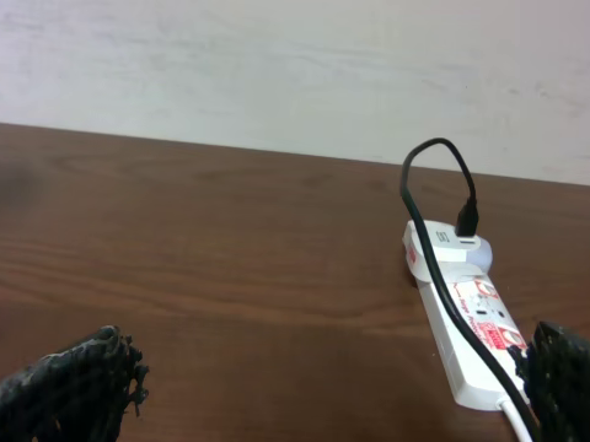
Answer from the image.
Do you know how far the fingertips are from the black plug? Report lengths in centimetres.
28.9 centimetres.

